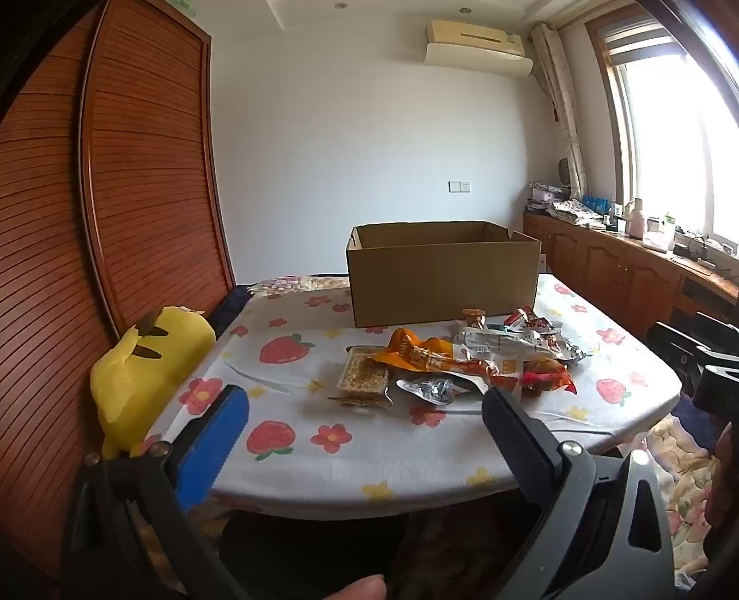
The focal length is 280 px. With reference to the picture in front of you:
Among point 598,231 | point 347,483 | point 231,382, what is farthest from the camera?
point 598,231

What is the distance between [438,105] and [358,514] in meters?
2.225

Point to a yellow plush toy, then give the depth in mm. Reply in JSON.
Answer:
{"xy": [147, 365], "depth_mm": 460}

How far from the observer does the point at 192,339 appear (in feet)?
1.800

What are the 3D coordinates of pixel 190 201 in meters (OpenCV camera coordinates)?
(-0.648, -0.386, 0.848)

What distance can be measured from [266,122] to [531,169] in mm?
2054

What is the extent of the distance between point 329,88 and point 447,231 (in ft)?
5.747

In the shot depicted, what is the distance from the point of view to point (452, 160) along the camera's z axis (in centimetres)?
180.8

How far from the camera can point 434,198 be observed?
6.333 feet

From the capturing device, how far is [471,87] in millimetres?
1550

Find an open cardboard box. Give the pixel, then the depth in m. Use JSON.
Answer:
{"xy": [443, 282], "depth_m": 0.388}

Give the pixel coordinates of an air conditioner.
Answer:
(475, 46)

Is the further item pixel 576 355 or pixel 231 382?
pixel 231 382

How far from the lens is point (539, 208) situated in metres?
1.753

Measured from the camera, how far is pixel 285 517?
0.578 feet

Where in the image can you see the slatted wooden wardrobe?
(116, 184)

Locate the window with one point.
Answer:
(669, 138)

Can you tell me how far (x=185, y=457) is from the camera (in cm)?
5.9

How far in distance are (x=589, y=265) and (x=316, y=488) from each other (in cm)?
178.1

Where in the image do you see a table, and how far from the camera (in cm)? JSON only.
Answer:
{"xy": [323, 465], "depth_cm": 20.3}

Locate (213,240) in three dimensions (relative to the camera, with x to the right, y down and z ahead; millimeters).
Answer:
(-636, -270, 1033)

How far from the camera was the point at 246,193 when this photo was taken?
73.48 inches

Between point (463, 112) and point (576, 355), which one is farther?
point (463, 112)
